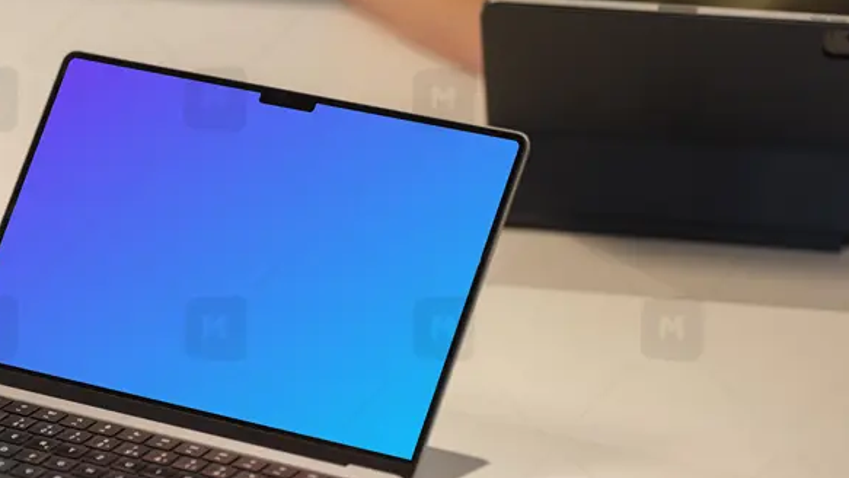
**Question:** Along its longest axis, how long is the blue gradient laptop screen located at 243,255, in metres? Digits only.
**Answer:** 0.28

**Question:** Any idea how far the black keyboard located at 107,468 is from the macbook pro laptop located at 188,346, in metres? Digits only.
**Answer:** 0.11

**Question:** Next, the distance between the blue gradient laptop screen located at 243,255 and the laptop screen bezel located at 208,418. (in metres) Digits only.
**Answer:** 0.10

